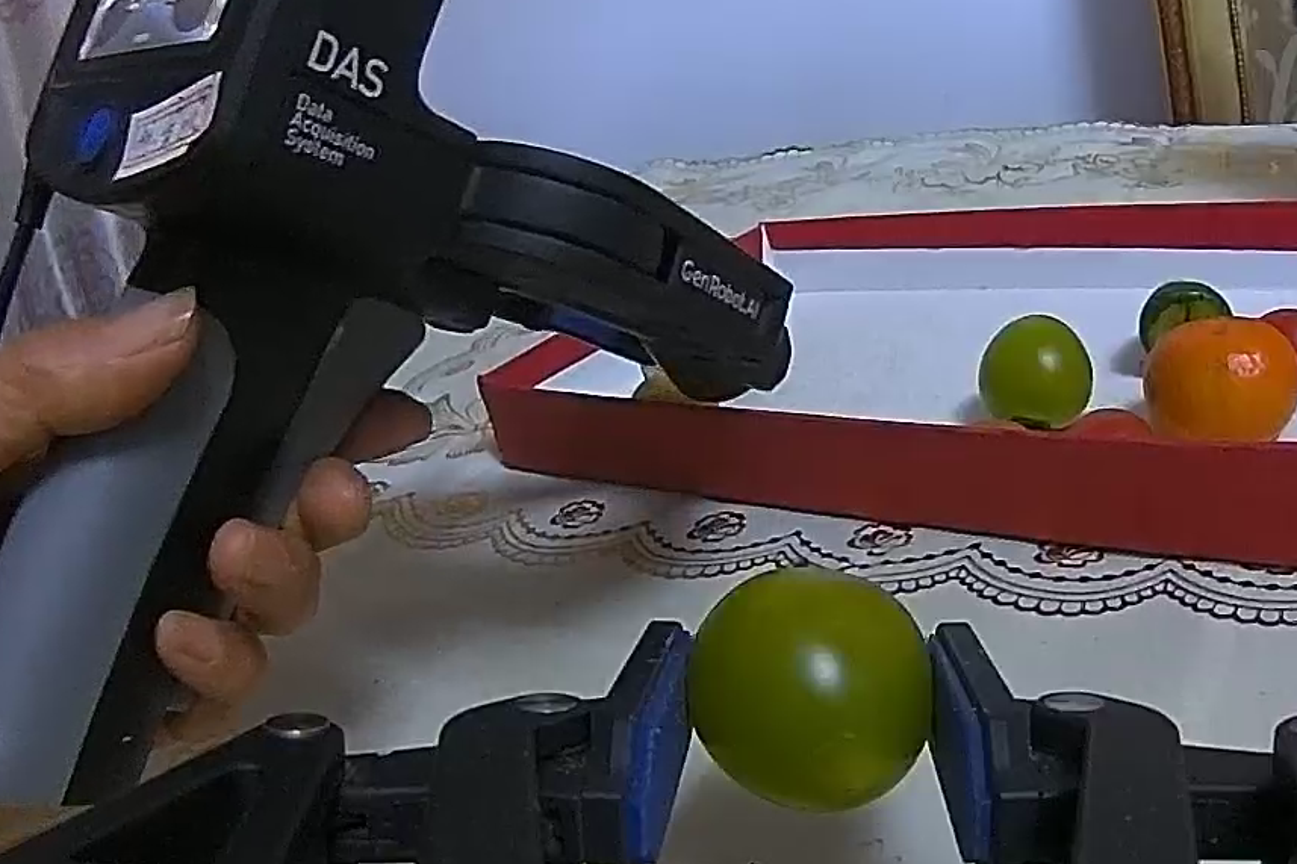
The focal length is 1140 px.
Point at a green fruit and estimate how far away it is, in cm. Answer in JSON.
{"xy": [810, 689], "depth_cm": 12.4}
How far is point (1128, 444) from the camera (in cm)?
25.7
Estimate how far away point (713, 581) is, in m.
0.301
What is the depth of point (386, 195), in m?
0.173
